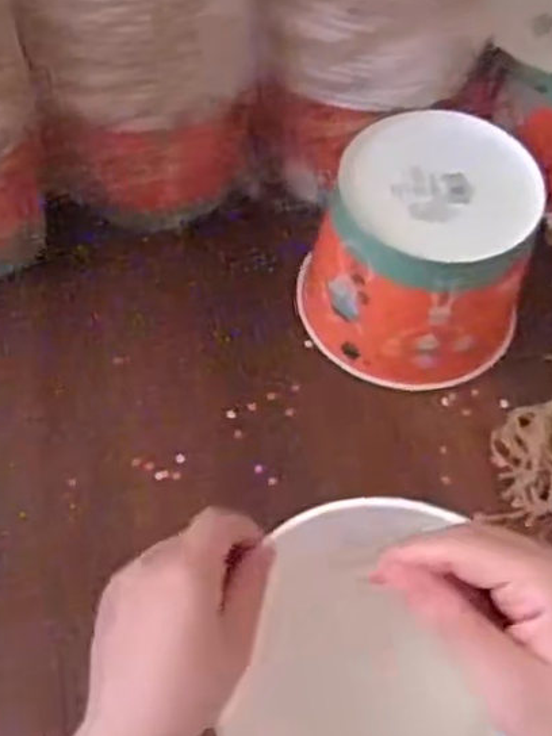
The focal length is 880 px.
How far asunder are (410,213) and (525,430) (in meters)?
0.177

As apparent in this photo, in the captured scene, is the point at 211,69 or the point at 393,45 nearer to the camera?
the point at 393,45

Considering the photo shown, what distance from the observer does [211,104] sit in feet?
2.155

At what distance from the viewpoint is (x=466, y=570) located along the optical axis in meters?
0.322

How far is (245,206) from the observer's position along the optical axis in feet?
2.268

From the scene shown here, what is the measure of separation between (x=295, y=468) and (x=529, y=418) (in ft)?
0.554

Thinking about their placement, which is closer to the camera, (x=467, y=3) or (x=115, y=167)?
(x=467, y=3)

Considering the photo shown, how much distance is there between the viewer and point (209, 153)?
0.671 meters

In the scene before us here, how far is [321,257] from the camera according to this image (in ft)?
2.091

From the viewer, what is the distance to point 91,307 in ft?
2.213

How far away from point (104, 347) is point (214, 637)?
322mm

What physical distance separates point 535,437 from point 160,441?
26.1 centimetres

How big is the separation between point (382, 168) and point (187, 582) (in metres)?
0.332

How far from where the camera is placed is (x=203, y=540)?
0.397 metres

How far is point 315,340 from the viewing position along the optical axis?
2.202ft

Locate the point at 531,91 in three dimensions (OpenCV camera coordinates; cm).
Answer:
(18.0, -19.9, 63.8)

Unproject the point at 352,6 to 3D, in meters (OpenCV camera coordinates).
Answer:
(0.046, -0.225, 0.536)

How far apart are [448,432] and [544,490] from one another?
0.071 meters

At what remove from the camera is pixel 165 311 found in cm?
66.6

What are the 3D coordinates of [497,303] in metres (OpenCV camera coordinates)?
(0.150, -0.046, 0.626)

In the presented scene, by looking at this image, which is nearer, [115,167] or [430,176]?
[430,176]
